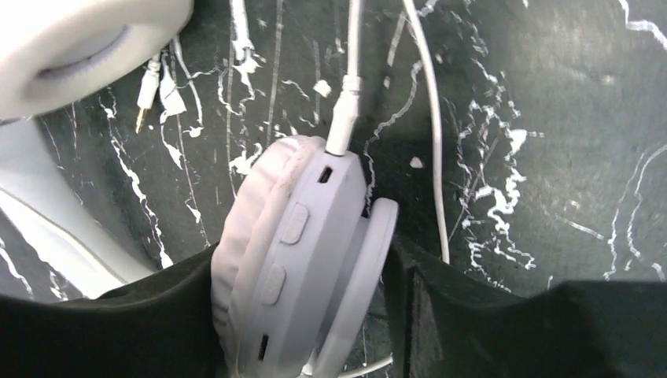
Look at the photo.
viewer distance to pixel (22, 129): 0.203 m
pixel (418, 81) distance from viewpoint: 0.127 m
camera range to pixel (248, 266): 0.087 m
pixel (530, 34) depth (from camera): 0.110 m
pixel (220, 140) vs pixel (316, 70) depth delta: 0.028 m
